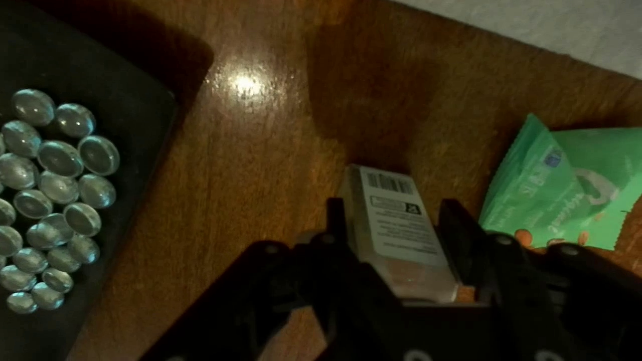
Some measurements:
**Question:** Which is the more distant of pixel (425, 236) and the tabletop at (241, 195)?
**Answer:** tabletop at (241, 195)

**Question:** I'd like the distance from the camera to pixel (508, 50). [cm] Digits only.
**Answer:** 17.2

**Question:** What's nearer the camera in this picture, pixel (10, 256) or pixel (307, 16)?
**Answer:** pixel (307, 16)

**Question:** What's the camera depth reading for pixel (326, 191) in cm? Digits only.
**Answer:** 21.2

**Question:** Guess how far pixel (553, 208) is from the lens. [cm] Digits only.
**Answer:** 18.4

**Question:** quick q: pixel (42, 116) under 10 cm from the cam?
**Answer:** no

**Question:** Roughly how far is the tabletop at (241, 195) from pixel (10, 256) in the actual scene in cm? Digits only.
**Answer:** 12.9

